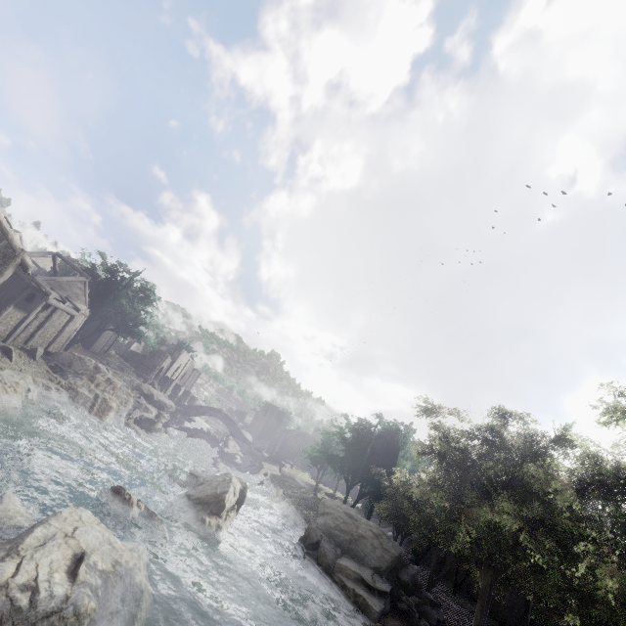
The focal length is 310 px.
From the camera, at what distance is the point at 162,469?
25.2 meters

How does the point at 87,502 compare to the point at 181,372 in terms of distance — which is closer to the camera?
the point at 87,502

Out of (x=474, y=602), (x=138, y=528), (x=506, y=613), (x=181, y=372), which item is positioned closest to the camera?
(x=138, y=528)

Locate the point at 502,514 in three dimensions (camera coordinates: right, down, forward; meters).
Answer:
(8.28, 8.84, 13.70)

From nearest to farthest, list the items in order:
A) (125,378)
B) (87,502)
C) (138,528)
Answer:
1. (138,528)
2. (87,502)
3. (125,378)

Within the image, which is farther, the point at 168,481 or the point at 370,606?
the point at 168,481

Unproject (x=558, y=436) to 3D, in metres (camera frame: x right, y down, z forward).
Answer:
(12.62, 6.35, 16.06)

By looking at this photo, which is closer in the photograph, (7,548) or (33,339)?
(7,548)

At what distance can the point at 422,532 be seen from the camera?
2266 cm

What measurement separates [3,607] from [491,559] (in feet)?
59.5

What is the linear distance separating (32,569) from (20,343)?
2813cm

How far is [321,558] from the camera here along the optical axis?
65.2 feet

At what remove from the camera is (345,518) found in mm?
23719

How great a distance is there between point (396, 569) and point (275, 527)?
382 inches

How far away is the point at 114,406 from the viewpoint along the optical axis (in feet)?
101

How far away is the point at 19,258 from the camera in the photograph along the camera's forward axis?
67.4 feet

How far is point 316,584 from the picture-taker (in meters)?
18.4

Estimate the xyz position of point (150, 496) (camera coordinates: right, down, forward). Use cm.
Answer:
(-974, 1097, 1872)

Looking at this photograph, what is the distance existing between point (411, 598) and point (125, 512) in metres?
16.9

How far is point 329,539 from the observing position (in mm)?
21969

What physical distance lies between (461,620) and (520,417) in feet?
52.1

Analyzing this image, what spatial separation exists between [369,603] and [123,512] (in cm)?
1346

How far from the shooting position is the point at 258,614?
13633 millimetres
